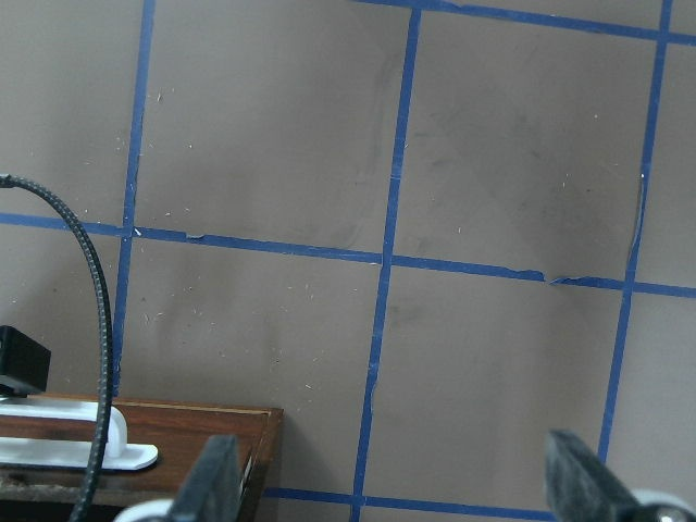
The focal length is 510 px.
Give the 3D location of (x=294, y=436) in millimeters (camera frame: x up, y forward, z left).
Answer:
(-168, 489, 53)

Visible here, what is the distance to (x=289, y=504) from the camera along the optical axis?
1.617 feet

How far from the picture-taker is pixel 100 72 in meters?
0.46

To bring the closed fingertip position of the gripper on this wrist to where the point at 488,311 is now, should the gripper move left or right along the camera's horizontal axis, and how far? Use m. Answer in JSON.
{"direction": "right", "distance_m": 0.122}

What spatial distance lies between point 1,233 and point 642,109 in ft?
2.01

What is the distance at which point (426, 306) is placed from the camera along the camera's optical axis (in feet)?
1.59

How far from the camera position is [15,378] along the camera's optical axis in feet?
0.92

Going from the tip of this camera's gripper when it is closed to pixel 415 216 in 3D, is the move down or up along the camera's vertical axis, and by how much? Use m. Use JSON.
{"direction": "up", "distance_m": 0.101}

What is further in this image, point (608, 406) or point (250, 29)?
point (608, 406)

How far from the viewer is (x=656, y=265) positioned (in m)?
0.49

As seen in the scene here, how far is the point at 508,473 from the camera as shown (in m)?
0.50

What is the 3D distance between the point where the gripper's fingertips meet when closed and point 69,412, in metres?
0.28

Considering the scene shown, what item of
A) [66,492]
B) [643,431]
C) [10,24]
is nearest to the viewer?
[66,492]

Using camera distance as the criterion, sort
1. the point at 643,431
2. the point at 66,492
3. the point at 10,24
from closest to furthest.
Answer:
the point at 66,492, the point at 10,24, the point at 643,431

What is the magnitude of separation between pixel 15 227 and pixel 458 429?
460 millimetres

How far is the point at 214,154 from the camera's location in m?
0.47

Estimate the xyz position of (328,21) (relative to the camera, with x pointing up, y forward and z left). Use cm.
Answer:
(22.2, 46.3, 1.9)

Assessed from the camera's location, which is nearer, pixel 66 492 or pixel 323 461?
pixel 66 492

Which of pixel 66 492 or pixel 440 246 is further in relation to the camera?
pixel 440 246

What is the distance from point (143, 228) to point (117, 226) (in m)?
0.02

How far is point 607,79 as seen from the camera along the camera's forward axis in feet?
1.56

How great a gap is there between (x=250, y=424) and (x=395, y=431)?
141mm

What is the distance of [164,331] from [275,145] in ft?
0.67

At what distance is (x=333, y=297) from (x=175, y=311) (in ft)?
0.49

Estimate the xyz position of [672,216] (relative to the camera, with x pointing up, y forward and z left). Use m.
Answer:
(0.044, 0.486, -0.312)

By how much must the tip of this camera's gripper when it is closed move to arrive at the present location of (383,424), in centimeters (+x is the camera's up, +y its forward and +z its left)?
(-10.0, 33.0, -2.1)

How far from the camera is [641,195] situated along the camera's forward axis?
484mm
